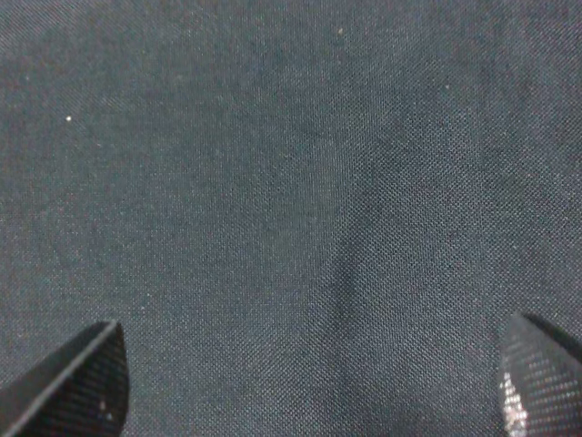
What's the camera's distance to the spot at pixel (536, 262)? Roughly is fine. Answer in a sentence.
I'd estimate 303 mm.
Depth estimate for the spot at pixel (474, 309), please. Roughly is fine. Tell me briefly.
303 mm or so.
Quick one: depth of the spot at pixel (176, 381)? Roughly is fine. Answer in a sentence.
The camera is 315 mm from the spot at pixel (176, 381).
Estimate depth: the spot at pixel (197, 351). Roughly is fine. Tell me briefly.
Roughly 315 mm.
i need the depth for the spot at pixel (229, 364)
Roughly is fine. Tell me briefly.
Somewhere near 312 mm.
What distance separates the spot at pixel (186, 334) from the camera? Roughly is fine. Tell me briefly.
Looks like 317 mm.
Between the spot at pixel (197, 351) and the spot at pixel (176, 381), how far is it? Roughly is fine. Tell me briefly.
approx 20 mm
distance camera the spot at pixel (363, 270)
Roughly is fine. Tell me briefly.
Around 311 mm.
